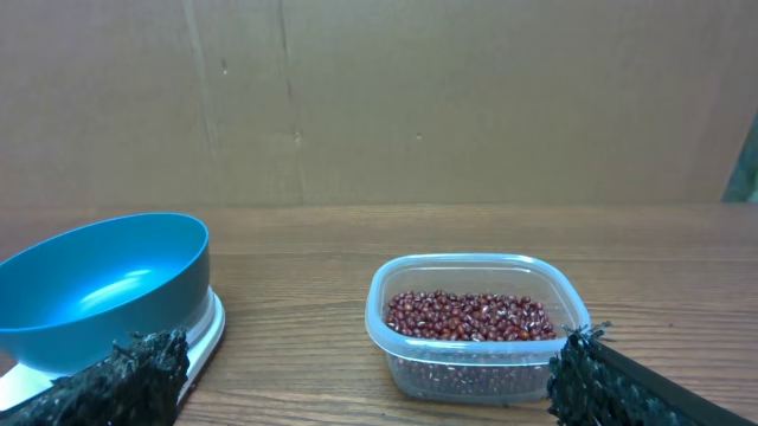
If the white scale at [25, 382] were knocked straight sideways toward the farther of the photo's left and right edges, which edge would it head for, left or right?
right
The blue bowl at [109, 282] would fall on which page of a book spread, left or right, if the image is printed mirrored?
right
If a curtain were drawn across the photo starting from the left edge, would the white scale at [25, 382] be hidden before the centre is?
yes
